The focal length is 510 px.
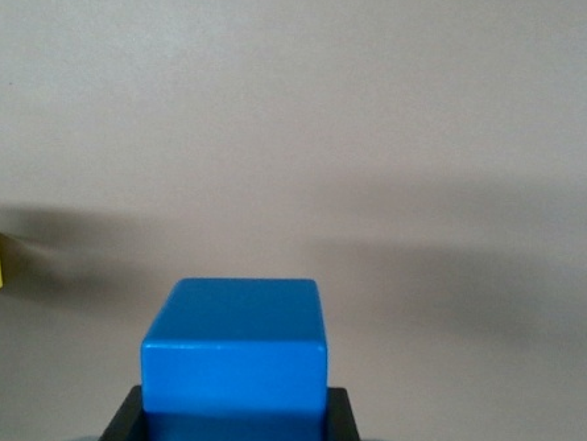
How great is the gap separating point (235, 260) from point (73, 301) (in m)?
0.15

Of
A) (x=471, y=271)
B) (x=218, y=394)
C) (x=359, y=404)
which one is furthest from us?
(x=359, y=404)

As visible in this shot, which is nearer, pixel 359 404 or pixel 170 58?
pixel 170 58

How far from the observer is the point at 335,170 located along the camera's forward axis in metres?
0.38

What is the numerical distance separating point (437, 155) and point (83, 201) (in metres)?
0.27

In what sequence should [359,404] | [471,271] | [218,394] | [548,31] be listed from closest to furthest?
1. [218,394]
2. [548,31]
3. [471,271]
4. [359,404]

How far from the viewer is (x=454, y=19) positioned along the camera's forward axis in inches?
13.75

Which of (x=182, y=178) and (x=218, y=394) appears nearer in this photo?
(x=218, y=394)

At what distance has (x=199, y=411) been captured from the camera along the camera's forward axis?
13.0 centimetres

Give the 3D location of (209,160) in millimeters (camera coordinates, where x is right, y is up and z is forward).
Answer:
(-64, 45, 385)

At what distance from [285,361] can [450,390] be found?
0.32m

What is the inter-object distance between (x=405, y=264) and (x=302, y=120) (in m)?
0.13

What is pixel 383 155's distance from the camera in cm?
37.3

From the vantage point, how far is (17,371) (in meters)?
0.44

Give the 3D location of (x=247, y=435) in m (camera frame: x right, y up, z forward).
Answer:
(-0.012, -0.056, 0.131)

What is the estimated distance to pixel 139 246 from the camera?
1.329 ft

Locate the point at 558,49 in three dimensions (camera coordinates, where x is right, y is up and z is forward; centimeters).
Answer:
(17.8, 11.4, 34.8)

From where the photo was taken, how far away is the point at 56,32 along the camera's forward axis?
1.226 feet

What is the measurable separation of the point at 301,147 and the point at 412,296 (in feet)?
0.47

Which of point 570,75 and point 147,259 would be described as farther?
point 147,259

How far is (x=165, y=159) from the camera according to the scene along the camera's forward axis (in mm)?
388

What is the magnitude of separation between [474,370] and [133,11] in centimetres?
37.4

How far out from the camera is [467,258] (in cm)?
38.4
